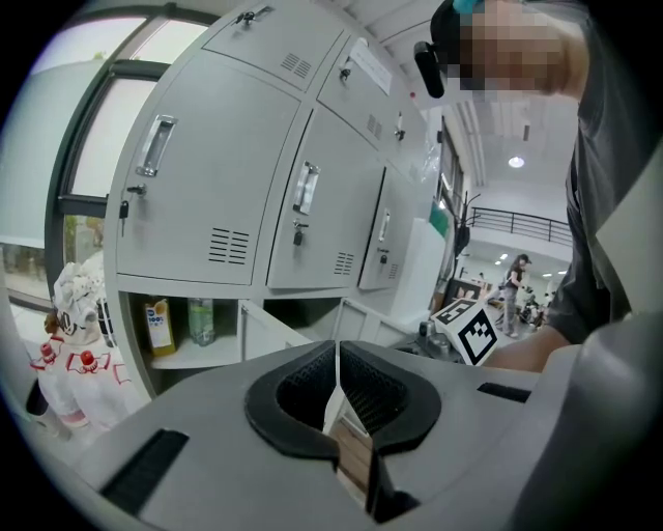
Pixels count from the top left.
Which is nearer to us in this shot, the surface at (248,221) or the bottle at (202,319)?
surface at (248,221)

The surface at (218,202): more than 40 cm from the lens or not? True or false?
false

